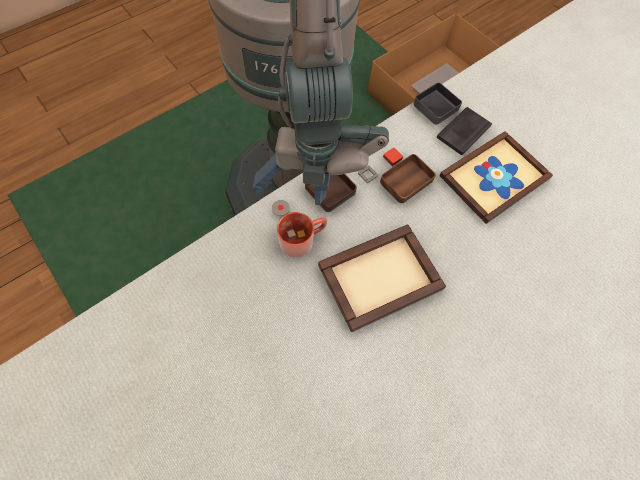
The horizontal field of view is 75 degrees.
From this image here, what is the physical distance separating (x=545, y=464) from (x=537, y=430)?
0.182ft

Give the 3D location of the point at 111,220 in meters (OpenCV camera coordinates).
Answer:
(-0.871, -0.081, 1.741)

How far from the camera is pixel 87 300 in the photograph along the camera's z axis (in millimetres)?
1595

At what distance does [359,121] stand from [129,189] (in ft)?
3.589

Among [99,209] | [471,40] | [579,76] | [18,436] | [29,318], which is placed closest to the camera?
[18,436]

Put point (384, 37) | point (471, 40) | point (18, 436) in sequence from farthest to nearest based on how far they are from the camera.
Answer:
point (384, 37) > point (471, 40) > point (18, 436)

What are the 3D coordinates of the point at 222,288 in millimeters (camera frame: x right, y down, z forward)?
(-202, 101, 864)

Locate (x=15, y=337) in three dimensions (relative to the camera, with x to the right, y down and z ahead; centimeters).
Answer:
(-112.3, 36.0, 153.8)

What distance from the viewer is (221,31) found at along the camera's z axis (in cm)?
92.3

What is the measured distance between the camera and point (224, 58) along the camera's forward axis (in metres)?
1.009

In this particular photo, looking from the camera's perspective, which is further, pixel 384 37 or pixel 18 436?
pixel 384 37

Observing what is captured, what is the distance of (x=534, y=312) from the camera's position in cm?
86.5

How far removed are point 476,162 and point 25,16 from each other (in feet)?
8.132

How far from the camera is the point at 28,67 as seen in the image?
2.095m

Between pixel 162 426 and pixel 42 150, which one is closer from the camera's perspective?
pixel 162 426

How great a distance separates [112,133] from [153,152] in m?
0.238

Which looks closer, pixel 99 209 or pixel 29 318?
pixel 29 318

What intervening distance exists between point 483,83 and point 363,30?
1366 mm

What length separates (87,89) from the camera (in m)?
2.047

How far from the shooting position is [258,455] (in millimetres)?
738

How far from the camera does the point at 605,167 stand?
1028 millimetres

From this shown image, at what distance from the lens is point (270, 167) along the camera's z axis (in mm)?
671

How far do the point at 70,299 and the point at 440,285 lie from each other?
55.73 inches
